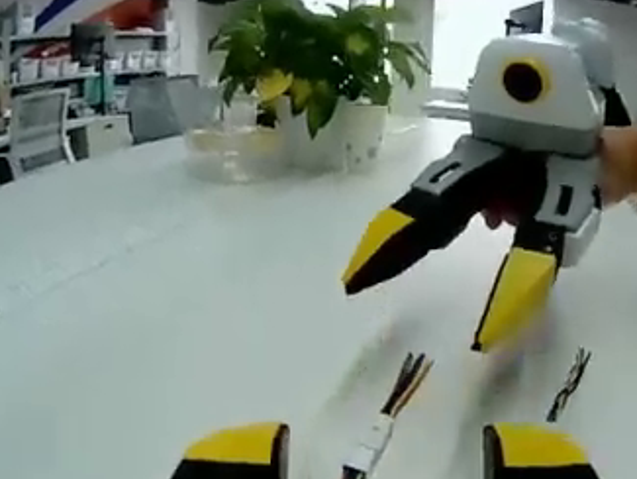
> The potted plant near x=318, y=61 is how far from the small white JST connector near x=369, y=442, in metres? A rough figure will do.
Approximately 0.57 m.
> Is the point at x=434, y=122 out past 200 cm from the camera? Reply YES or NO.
NO
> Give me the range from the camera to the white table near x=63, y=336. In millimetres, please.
The white table near x=63, y=336 sits about 252 mm away.
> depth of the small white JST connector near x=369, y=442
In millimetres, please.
That's 171 mm.
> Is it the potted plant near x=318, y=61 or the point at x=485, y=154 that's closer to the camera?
The nearer one is the point at x=485, y=154.
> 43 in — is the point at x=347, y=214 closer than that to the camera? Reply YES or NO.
YES
